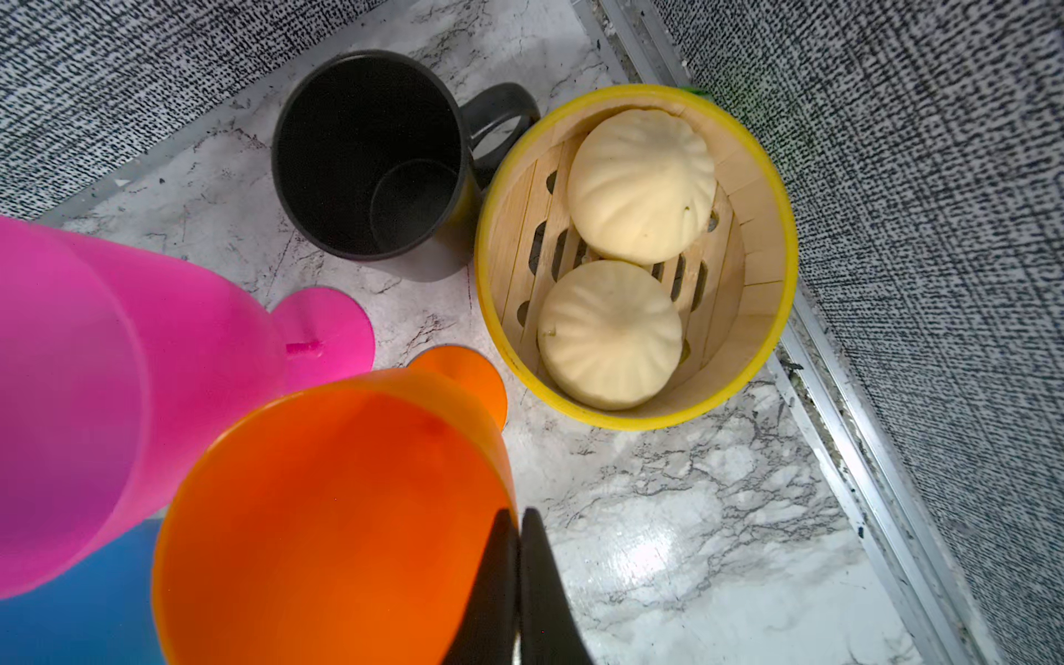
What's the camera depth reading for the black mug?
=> 0.212m.
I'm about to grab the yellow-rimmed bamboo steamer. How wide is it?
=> 0.158m.
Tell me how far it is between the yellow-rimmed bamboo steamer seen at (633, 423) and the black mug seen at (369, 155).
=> 0.198m.
